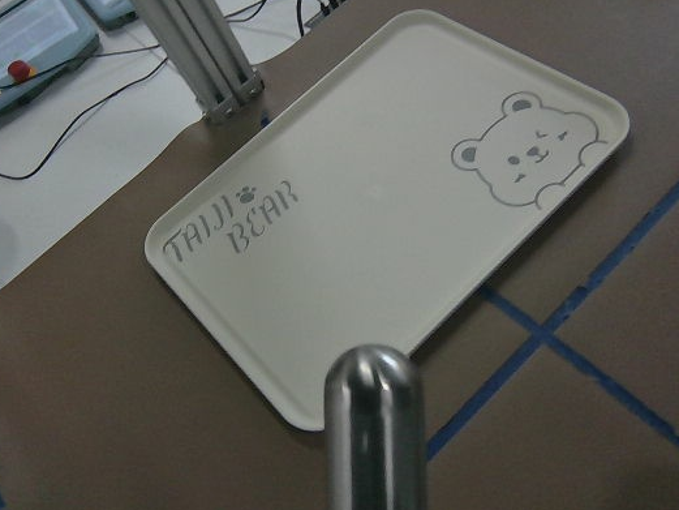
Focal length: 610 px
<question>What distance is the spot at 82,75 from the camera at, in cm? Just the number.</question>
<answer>90.1</answer>
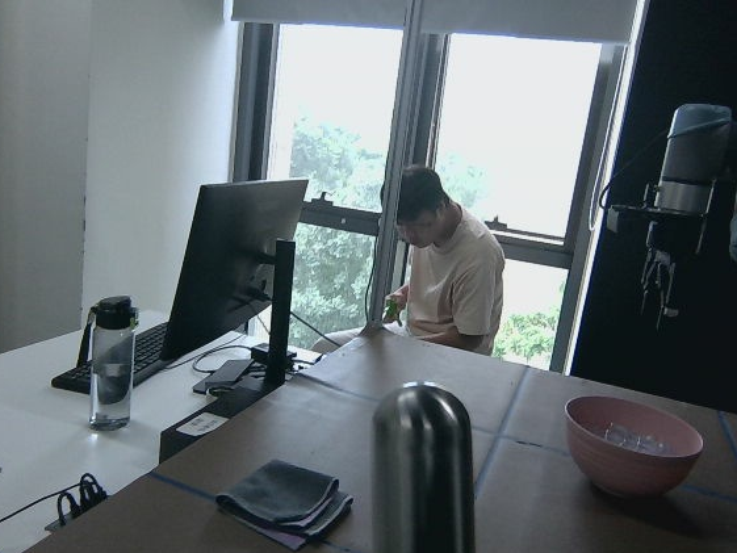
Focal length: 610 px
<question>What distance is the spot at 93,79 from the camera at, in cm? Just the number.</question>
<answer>215.9</answer>
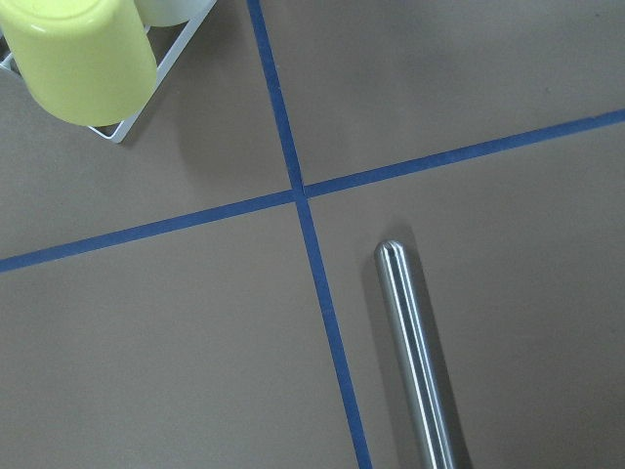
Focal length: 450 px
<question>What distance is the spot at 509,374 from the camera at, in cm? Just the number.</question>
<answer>34.2</answer>
